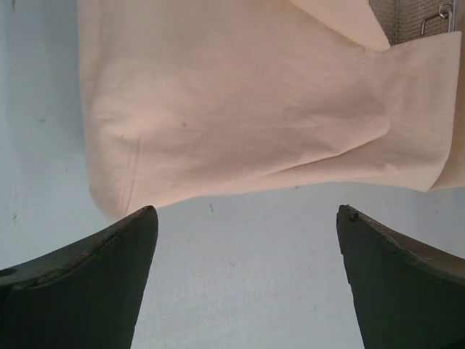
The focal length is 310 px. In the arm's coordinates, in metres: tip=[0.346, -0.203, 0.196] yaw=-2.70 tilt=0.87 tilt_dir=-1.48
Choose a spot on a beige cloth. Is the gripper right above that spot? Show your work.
Beige cloth: pixel (249, 94)
Where the gripper would land: (198, 188)
Gap right in the image ≈ 0.059 m
Gap up in the image ≈ 0.082 m
Image right, in the arm's axes = (cos(yaw), sin(yaw)) = (cos(-2.70), sin(-2.70)) = (-0.904, -0.427)
Image up, in the arm's axes = (-sin(yaw), cos(yaw)) = (0.427, -0.904)
Move = gap right × image right + gap up × image up = 0.059 × (-0.904, -0.427) + 0.082 × (0.427, -0.904) = (-0.018, -0.099) m
Goal = tip + move = (0.346, -0.203) + (-0.018, -0.099) = (0.328, -0.302) m
Length of the move = √((-0.018)² + (-0.099)²) = 0.101 m
Lined up (within 0.02 m)? 0.101 ≥ 0.02, so no
